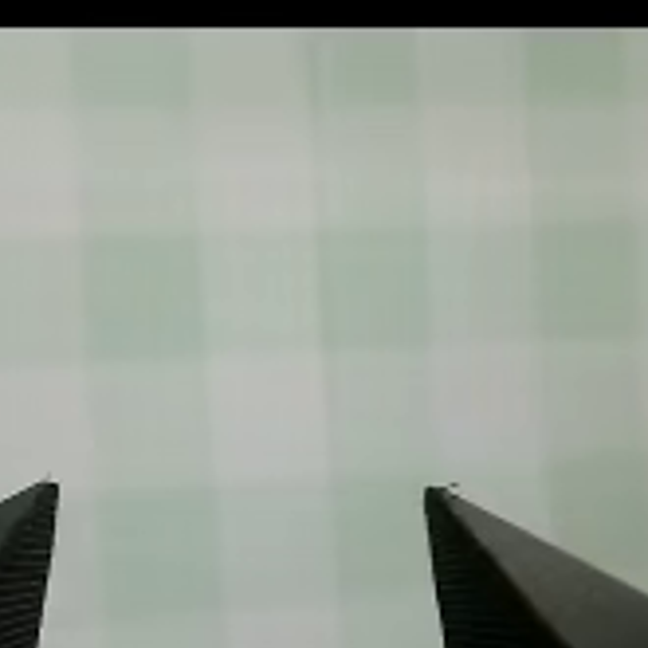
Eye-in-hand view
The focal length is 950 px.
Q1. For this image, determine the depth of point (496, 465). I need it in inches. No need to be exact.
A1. 13 inches

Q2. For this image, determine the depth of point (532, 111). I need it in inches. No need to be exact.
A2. 13 inches

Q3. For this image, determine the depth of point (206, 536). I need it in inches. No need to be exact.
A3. 12 inches

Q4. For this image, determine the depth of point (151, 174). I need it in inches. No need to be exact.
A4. 12 inches

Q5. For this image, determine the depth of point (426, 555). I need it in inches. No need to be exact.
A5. 12 inches

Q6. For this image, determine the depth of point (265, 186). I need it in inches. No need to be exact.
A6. 12 inches

